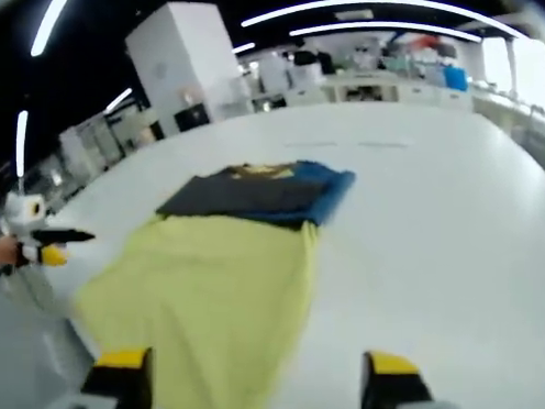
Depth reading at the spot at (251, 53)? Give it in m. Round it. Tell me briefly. Roughly 5.1 m.
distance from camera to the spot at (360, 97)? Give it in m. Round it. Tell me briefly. Maybe 4.3 m.
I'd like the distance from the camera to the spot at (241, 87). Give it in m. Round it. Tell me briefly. 2.5 m, roughly.
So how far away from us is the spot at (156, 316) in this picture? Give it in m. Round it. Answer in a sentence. It's roughly 0.2 m from the lens.
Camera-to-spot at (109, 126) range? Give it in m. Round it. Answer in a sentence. Its depth is about 4.8 m.
